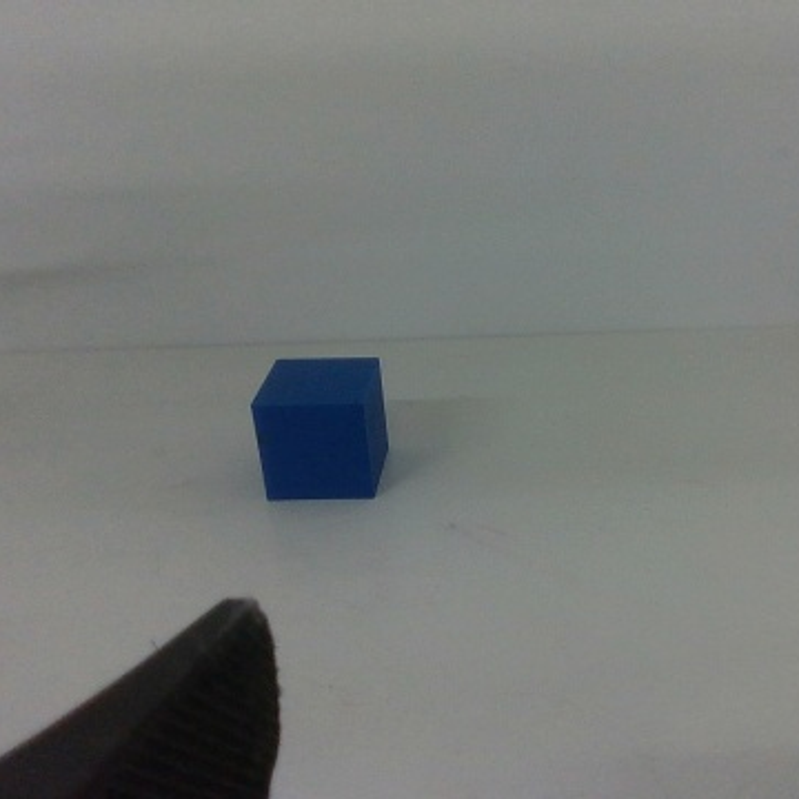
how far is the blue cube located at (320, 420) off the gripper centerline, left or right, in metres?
0.101 metres left
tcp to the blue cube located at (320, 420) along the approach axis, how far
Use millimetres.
323 millimetres
